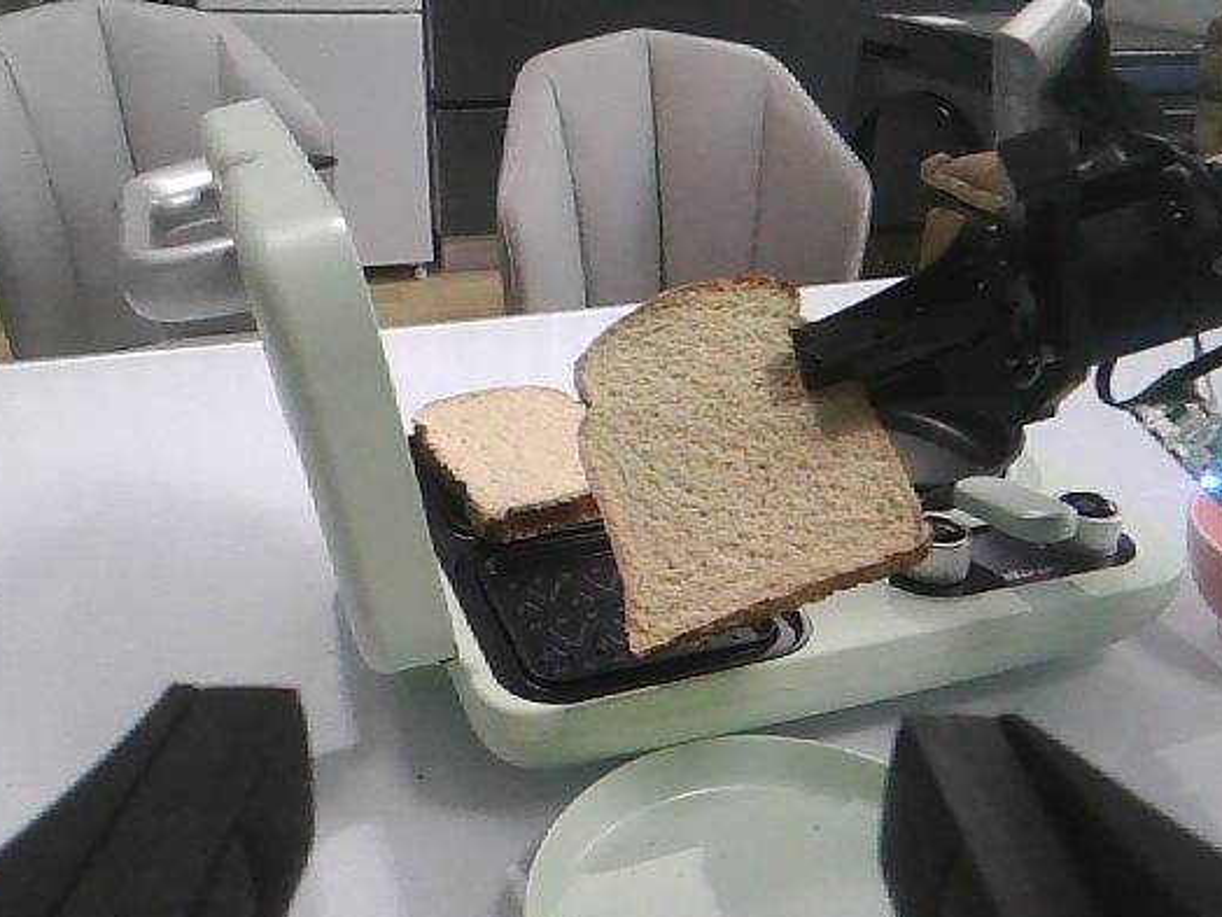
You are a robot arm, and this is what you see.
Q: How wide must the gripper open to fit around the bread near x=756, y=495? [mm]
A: About 94 millimeters, judging by the image.
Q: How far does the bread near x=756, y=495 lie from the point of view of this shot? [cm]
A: 37.4 centimeters, roughly.
